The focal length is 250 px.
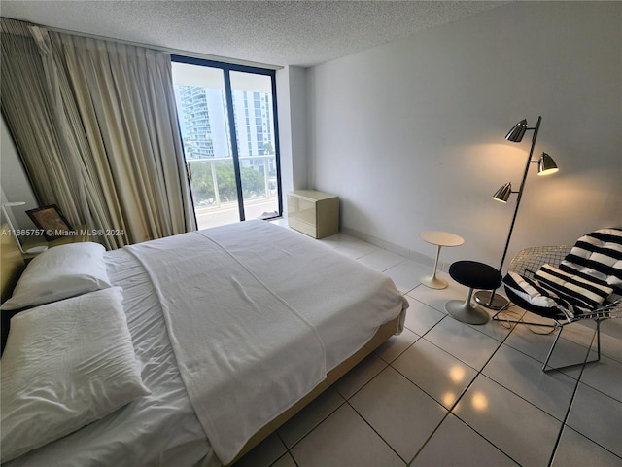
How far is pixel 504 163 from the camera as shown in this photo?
2229 mm

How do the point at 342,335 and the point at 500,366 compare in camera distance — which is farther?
the point at 500,366

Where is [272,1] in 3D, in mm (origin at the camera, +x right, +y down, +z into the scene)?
(-289, -1746, 1886)

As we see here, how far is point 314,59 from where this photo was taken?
3381 millimetres

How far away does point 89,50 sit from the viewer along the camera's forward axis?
2.46 meters

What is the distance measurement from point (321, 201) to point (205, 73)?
2.42 m

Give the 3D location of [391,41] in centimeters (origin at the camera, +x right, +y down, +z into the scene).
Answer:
(87, -209, 273)

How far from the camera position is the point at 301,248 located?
212cm

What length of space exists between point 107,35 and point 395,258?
12.7 feet

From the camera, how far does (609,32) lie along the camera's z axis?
1635 millimetres

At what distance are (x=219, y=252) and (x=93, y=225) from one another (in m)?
1.78

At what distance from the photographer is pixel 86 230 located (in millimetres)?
2623

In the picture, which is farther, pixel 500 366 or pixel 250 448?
pixel 500 366

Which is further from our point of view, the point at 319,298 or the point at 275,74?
the point at 275,74

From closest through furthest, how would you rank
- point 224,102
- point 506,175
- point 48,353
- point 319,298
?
1. point 48,353
2. point 319,298
3. point 506,175
4. point 224,102

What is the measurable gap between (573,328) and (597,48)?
2.06 m

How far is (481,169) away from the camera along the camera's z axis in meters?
2.38

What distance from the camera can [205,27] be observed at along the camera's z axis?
2.31 metres

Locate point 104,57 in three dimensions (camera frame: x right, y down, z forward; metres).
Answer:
(-2.10, -1.78, 2.54)

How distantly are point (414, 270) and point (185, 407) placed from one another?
2598 mm

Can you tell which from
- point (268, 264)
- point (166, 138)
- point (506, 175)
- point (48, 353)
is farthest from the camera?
point (166, 138)

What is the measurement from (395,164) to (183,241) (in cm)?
250

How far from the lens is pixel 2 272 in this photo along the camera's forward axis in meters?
1.40
